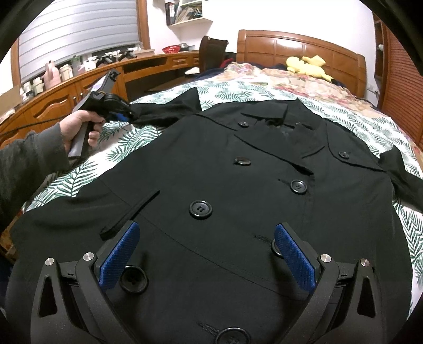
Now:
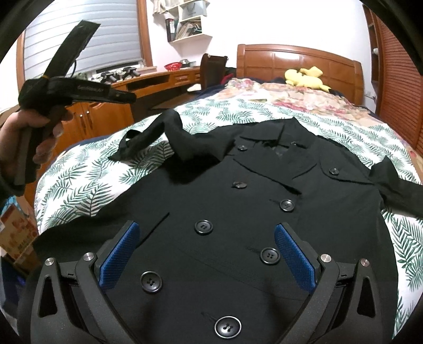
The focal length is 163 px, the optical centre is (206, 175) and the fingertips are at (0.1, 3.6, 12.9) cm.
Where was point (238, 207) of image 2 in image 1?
[242, 187]
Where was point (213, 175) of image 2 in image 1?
[212, 150]
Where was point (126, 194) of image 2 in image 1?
[112, 172]
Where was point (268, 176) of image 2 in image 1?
[274, 154]
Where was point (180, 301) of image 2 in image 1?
[170, 306]
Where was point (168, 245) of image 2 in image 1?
[156, 231]
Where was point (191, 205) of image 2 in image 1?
[185, 182]
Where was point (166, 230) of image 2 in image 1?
[155, 213]
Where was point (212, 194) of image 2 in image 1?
[210, 170]
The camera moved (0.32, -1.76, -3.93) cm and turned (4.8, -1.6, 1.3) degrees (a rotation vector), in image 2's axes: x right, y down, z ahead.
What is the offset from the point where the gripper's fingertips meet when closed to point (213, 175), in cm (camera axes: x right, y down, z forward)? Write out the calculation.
Match in image 1: (212, 150)
Lens distortion: too large to triangulate
Estimated depth ≈ 29.8 cm
Right of the camera = (x - centre x) * depth / focal length = (213 - 206) * 29.8 / 163 = 1.3 cm
Down from the camera = (y - centre y) * depth / focal length = (175 - 175) * 29.8 / 163 = 0.0 cm
From the fingertips = (right, down, depth) - fingertips = (1.3, 0.0, 29.8) - (0.1, 3.6, 12.9) = (1.2, -3.6, 16.9) cm
Between the fingers? no
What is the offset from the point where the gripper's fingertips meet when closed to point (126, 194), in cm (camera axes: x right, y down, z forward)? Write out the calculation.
Match in image 1: (112, 172)
Lens distortion: too large to triangulate
Estimated depth ≈ 25.6 cm
Right of the camera ≈ -13.7 cm
Down from the camera ≈ 3.2 cm
From the fingertips = (right, down, depth) - fingertips = (-13.7, 3.2, 25.6) - (0.1, 3.6, 12.9) = (-13.8, -0.4, 12.7) cm
Between the fingers? no
